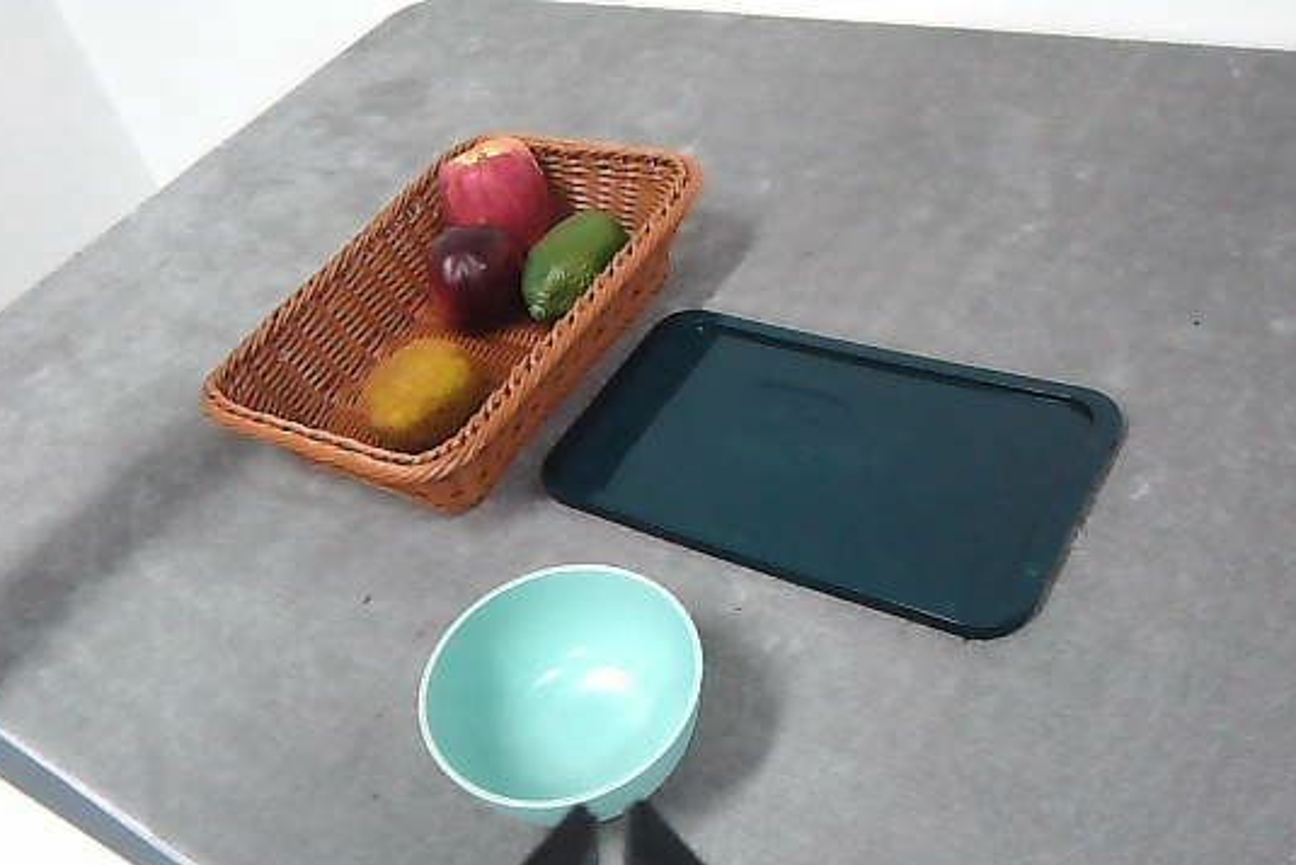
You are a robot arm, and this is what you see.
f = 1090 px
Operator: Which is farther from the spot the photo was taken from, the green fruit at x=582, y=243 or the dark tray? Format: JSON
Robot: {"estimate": "green fruit"}
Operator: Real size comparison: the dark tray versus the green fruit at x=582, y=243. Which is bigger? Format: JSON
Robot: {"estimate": "dark tray"}
